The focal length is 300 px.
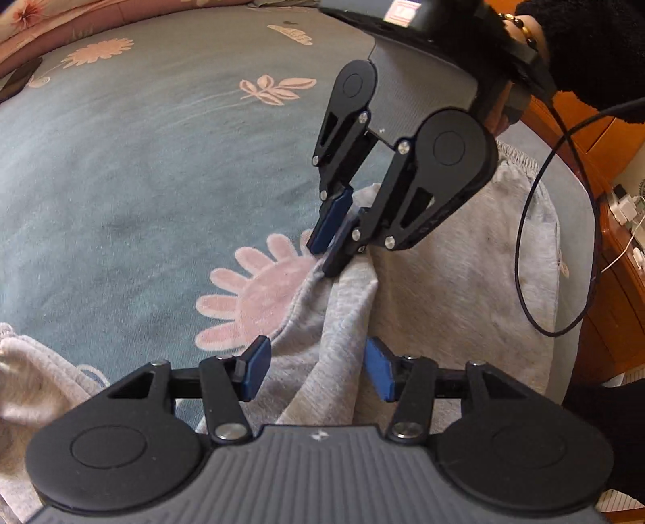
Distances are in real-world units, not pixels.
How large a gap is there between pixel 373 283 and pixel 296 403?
86mm

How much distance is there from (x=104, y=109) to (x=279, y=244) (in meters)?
0.280

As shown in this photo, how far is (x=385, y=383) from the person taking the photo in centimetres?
10.6

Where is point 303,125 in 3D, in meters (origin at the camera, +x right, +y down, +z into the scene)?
(-0.017, -0.160, 0.302)

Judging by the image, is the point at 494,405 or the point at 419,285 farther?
the point at 419,285

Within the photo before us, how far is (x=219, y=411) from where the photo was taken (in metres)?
0.065

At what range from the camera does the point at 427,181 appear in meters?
0.132

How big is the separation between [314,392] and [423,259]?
0.153m

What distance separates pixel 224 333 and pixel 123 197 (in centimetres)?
14.3

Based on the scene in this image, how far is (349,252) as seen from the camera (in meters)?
0.186

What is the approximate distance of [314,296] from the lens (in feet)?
0.649

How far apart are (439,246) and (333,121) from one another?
0.480 feet

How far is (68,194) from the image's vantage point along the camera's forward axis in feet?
0.609

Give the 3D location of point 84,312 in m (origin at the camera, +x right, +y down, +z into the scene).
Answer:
(-0.156, 0.027, 0.154)

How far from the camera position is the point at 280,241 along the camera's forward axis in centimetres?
22.8

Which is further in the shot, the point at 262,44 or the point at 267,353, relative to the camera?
the point at 262,44

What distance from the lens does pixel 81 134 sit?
218mm

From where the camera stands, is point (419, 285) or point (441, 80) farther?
point (419, 285)

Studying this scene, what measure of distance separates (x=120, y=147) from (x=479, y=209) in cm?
38.9

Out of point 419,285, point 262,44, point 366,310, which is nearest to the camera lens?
point 366,310

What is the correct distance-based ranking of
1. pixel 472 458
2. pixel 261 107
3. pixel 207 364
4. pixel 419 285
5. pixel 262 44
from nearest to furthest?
pixel 472 458 → pixel 207 364 → pixel 419 285 → pixel 261 107 → pixel 262 44

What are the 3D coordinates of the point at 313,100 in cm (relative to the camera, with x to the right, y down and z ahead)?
(-0.7, -21.9, 33.9)

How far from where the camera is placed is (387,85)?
13.9 centimetres
